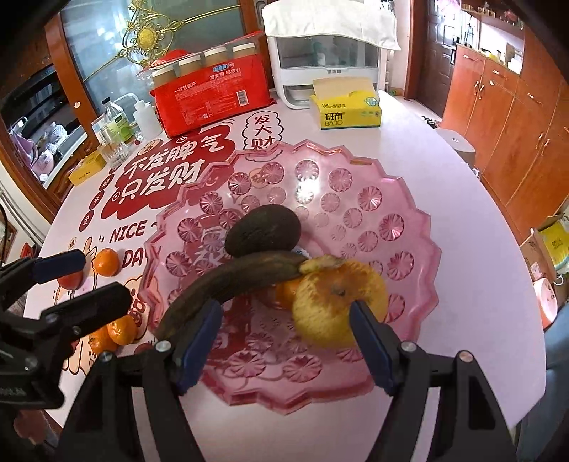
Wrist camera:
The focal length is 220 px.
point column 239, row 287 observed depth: 6.7 inches
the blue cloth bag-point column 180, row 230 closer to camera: no blue cloth bag in view
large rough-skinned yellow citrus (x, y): column 331, row 306
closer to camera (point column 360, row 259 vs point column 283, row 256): point column 283, row 256
